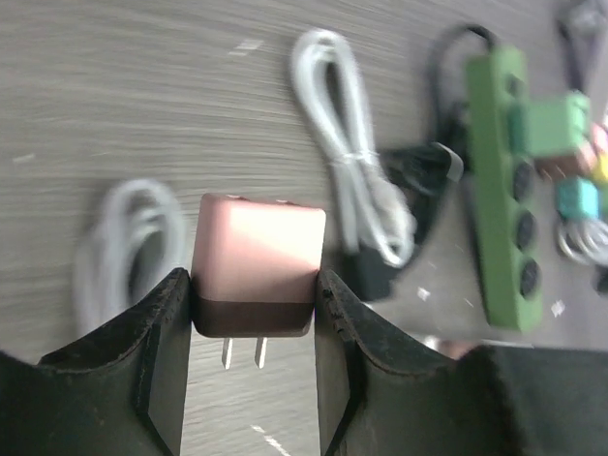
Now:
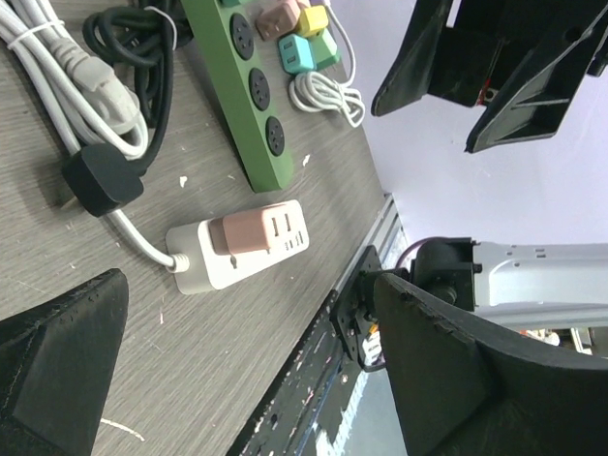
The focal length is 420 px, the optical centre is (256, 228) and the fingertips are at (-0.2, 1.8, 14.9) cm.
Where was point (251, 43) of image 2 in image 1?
[530, 187]
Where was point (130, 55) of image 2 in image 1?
[415, 184]
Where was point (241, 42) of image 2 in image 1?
[520, 187]
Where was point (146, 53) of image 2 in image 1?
[429, 184]
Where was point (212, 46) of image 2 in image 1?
[488, 187]
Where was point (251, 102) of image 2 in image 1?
[512, 242]
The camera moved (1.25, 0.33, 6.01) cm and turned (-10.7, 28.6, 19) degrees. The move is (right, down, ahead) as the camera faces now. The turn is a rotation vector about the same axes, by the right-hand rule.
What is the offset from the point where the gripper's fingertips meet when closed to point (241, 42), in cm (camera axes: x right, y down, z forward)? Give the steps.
In image 1: (520, 187)
Lens distortion: small
Corrected for the turn = (520, 187) rotated by (10.7, -28.6, -19) degrees = (255, 74)
Disparity in y = 74 - 42 = 32 px
Pixels from centre = 74 - 228 = -154 px
Depth = (focal length * move down - pixels from centre * move ahead) / disparity = (420 * 0.33 - (-154) * 6.01) / 32 = (138.6 - (-925.54)) / 32 = 1064.14 / 32 = 33.3 cm
Right of the camera = (x - centre x) * depth / focal length = (241 - 256) * 33.3 / 420 = -1.2 cm
Down from the camera = (y - centre y) * depth / focal length = (42 - 228) * 33.3 / 420 = -14.7 cm
Offset = (right, down, depth) - fingertips = (-1.2, -14.7, 33.3) - (-0.2, 1.8, 14.9) = (-1.0, -16.5, 18.4) cm
Between the fingers? no
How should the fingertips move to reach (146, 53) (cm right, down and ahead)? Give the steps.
In image 1: (429, 184)
Lens distortion: small
Corrected for the turn = (429, 184) rotated by (10.7, -28.6, -19) degrees = (180, 88)
Disparity in y = 88 - 53 = 35 px
Pixels from centre = 88 - 228 = -140 px
Depth = (focal length * move down - pixels from centre * move ahead) / disparity = (420 * 0.33 - (-140) * 6.01) / 35 = (138.6 - (-841.4)) / 35 = 980 / 35 = 28.0 cm
Right of the camera = (x - centre x) * depth / focal length = (146 - 256) * 28.0 / 420 = -7.3 cm
Down from the camera = (y - centre y) * depth / focal length = (53 - 228) * 28.0 / 420 = -11.7 cm
Offset = (right, down, depth) - fingertips = (-7.3, -11.7, 28.0) - (-0.2, 1.8, 14.9) = (-7.1, -13.5, 13.1) cm
Between the fingers? no
